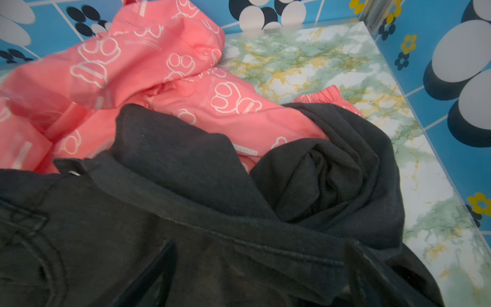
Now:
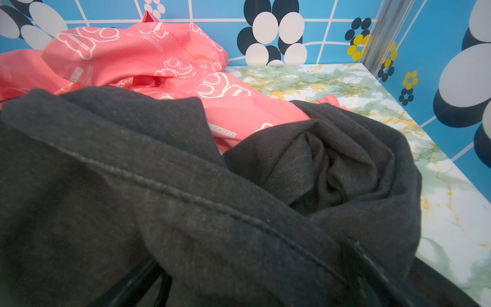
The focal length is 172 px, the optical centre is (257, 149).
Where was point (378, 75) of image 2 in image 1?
[379, 32]
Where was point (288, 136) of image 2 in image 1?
[297, 158]
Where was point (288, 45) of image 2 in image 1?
[285, 5]
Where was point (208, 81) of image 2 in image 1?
[220, 92]
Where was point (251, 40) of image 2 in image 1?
[244, 3]
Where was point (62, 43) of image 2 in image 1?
[79, 78]
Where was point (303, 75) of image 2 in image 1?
[303, 46]
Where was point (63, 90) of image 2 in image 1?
[91, 118]
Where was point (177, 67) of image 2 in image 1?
[180, 66]
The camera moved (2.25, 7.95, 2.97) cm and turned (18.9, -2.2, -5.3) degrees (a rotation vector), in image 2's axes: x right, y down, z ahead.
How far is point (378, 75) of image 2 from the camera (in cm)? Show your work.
Match in image 1: (379, 32)
Lens distortion: small, but non-square pixels can throw off triangulation
Depth ~ 41.4 cm
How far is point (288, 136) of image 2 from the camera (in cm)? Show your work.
Match in image 1: (297, 158)
Lens distortion: small
With the camera's turn undone = (297, 158) rotated by (-18.9, 2.2, 5.3) degrees = (304, 223)
Parallax in y = 223 - 136 = 87 px
Pixels from centre = 223 - 149 = 74 px
Depth = (focal length * move down - pixels from centre * move ahead) / parallax = (172 * 7.95 - 74 * 2.97) / 87 = (1367.4 - 219.78) / 87 = 1147.62 / 87 = 13.2 cm
